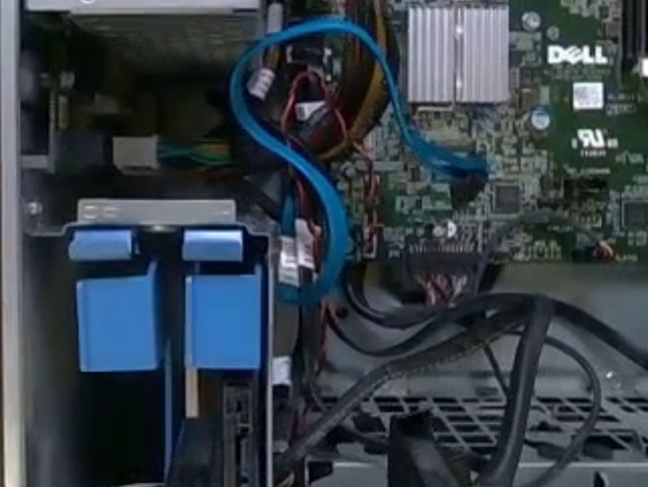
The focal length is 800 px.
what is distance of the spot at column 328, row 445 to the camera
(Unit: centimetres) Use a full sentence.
The spot at column 328, row 445 sits 30.5 cm from the camera.
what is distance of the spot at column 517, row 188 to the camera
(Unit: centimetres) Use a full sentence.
The spot at column 517, row 188 sits 36.6 cm from the camera.
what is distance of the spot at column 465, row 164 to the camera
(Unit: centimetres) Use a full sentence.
The spot at column 465, row 164 sits 35.6 cm from the camera.
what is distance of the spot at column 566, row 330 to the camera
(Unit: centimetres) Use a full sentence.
The spot at column 566, row 330 sits 38.5 cm from the camera.
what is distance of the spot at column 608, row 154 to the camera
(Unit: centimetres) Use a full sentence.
The spot at column 608, row 154 sits 37.0 cm from the camera.
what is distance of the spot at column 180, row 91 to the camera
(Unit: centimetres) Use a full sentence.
The spot at column 180, row 91 sits 34.1 cm from the camera.
